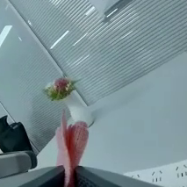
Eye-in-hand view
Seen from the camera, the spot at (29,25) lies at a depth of 1086 mm.
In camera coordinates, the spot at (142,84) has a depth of 770 mm.
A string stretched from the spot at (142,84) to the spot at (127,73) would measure 252 mm.
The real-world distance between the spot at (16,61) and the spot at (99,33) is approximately 951 mm.
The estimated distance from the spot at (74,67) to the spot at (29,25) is 602 mm.
